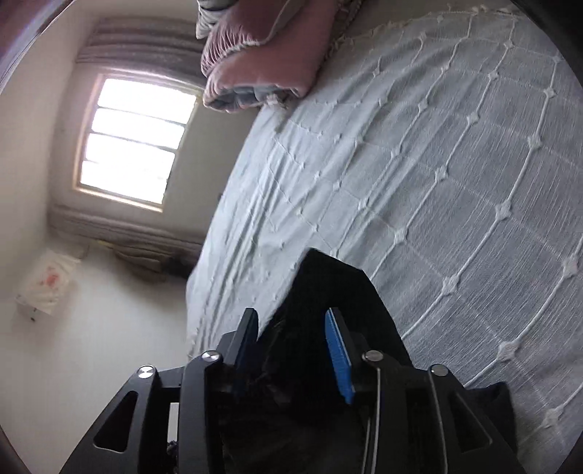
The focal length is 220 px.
Prompt: Pixel 197,240 is how far from the camera? Round it. Tell me briefly.
Response: The camera is separated from pixel 197,240 by 204 cm.

Prompt: How far is pixel 415,151 from me, looking through this camera? Round it. Tell me briefly.
Response: Pixel 415,151 sits 16 cm from the camera.

Prompt: How do pixel 272,263 and pixel 270,135 compare, which is closer to the camera? Tell me briefly.
Response: Between pixel 272,263 and pixel 270,135, the one more in the foreground is pixel 272,263.

Prompt: Can you tell how far pixel 325,115 is from the camera? Round it. Tell me briefly.
Response: The distance between the lens and pixel 325,115 is 32 cm.

